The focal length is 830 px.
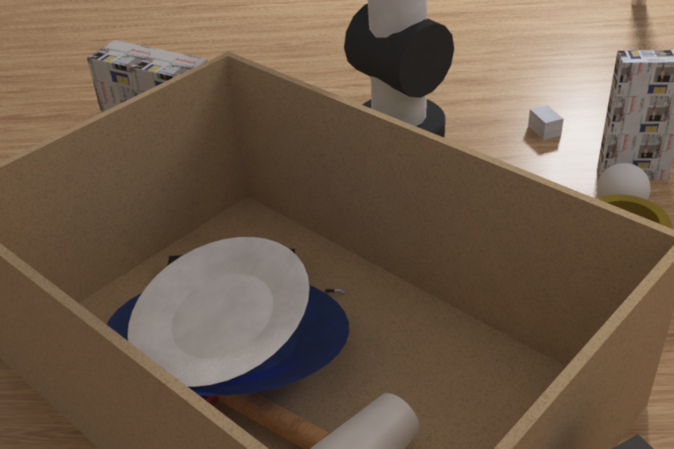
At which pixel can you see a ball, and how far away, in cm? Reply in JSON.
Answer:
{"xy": [623, 181], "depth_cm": 105.5}

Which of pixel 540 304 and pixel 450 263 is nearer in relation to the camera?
pixel 540 304

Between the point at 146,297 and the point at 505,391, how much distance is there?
0.391 m

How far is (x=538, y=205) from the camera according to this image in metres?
0.802

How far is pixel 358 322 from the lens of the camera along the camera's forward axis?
3.135 ft

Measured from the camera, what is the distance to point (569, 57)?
4.777ft

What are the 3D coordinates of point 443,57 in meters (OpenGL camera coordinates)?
(0.151, 0.237, -1.171)

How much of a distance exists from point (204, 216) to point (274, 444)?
1.270 ft

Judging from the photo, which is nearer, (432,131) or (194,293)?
(194,293)

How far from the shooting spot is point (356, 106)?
3.008 ft

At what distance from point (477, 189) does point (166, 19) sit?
1.023m

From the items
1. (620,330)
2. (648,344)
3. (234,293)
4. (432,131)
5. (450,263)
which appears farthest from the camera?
(432,131)

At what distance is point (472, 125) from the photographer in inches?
50.78

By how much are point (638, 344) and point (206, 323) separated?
0.414m

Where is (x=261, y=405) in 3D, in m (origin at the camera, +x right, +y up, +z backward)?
(-0.076, -0.183, -0.833)

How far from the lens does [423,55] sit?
3.744ft

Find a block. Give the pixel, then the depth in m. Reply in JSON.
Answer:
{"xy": [545, 122], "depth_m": 1.231}

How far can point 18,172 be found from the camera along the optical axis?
2.856 feet

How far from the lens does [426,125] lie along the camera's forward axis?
1.230 metres
